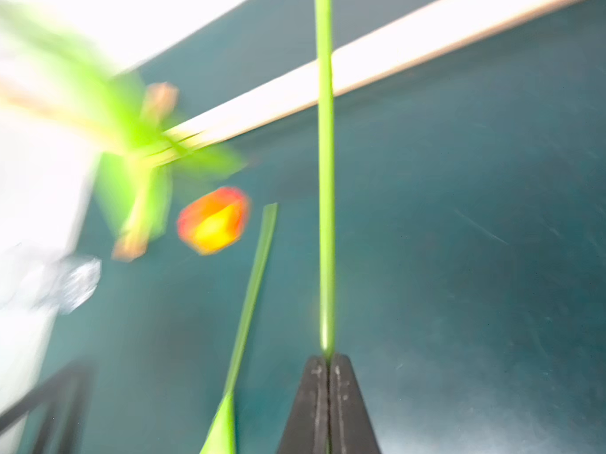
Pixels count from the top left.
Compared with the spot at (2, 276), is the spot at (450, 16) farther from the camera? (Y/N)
N
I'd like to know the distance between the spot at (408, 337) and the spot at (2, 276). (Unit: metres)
0.635 meters
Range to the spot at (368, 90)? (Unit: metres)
0.313 meters
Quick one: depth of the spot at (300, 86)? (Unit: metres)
0.321 meters
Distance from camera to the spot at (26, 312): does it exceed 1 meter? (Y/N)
N
